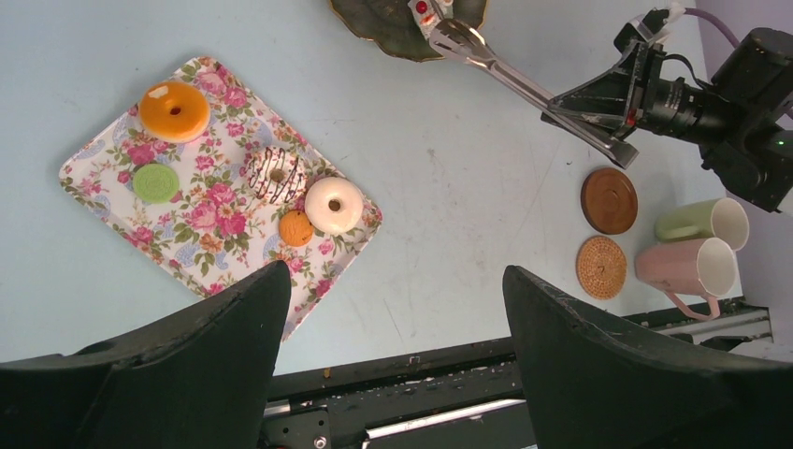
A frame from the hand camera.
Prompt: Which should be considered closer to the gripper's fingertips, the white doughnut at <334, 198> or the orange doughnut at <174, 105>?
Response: the white doughnut

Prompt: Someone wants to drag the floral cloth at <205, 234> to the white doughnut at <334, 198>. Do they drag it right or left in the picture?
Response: right

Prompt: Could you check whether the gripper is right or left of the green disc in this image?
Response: right

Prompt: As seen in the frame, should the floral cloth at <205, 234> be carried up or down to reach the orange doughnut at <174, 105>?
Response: up

